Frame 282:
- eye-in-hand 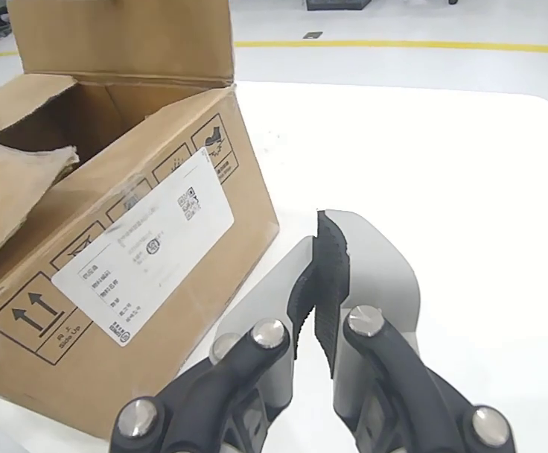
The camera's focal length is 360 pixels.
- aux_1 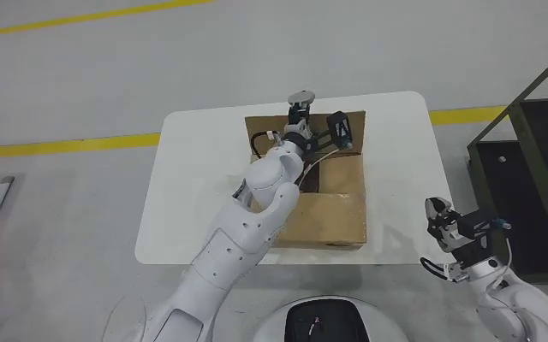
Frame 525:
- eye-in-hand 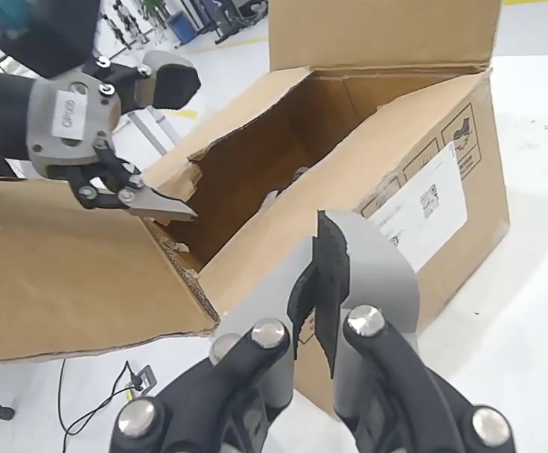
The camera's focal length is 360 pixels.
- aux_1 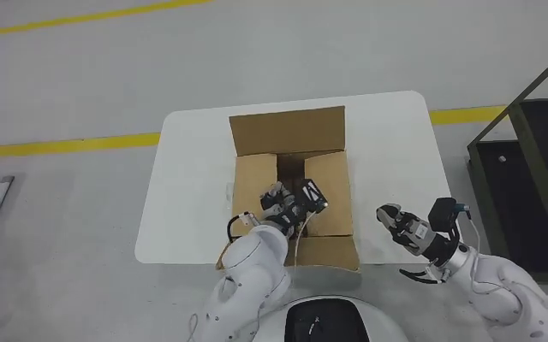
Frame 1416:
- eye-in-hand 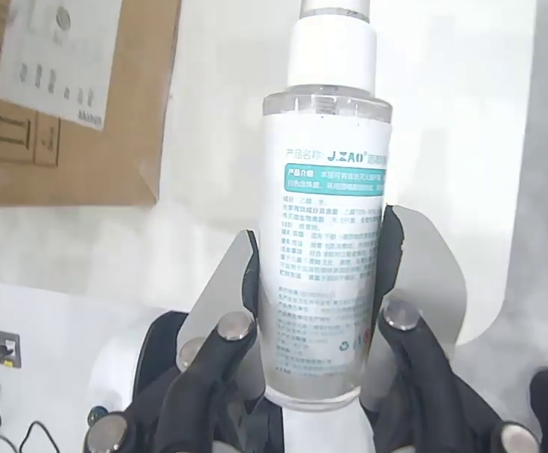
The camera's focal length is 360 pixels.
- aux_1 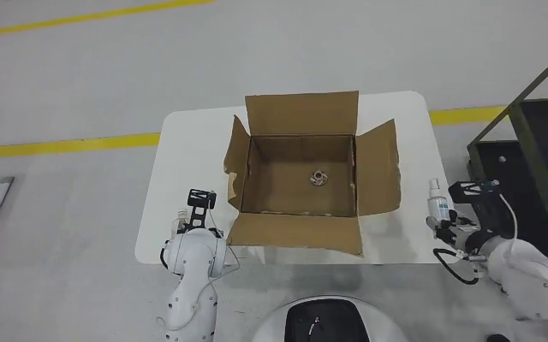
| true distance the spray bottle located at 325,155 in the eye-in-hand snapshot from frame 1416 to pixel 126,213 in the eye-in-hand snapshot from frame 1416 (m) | 0.296 |
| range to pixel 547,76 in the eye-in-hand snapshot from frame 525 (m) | 0.421 |
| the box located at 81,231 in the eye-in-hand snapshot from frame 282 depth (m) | 0.205 |
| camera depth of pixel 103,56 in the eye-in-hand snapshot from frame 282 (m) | 0.345 |
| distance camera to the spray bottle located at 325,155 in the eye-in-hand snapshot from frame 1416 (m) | 0.095 |
